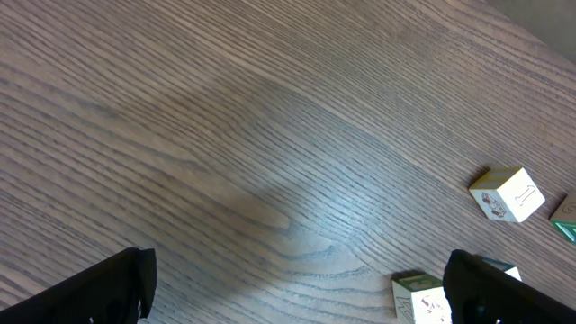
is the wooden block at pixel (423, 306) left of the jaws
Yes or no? no
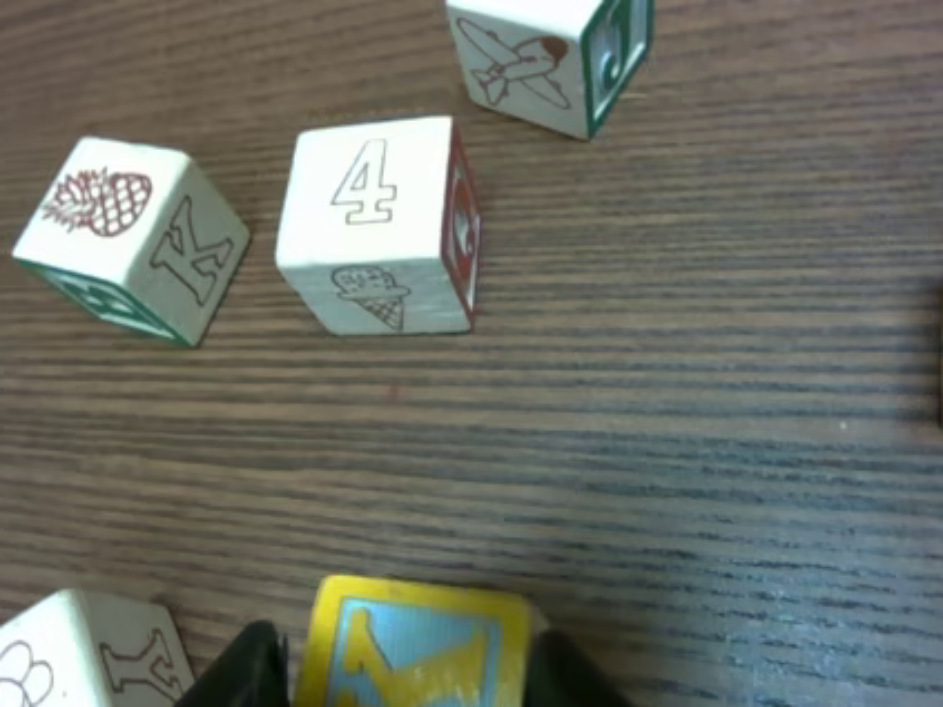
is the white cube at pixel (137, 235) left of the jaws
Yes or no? yes
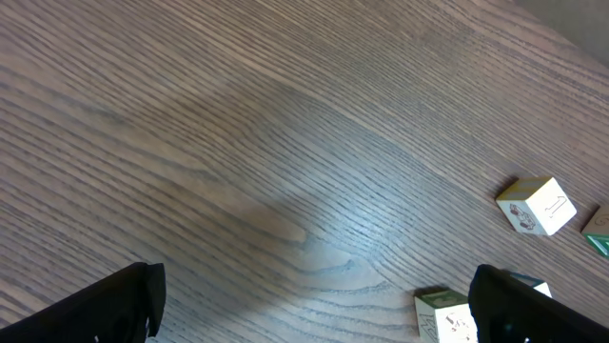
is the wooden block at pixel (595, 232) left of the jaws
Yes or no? no
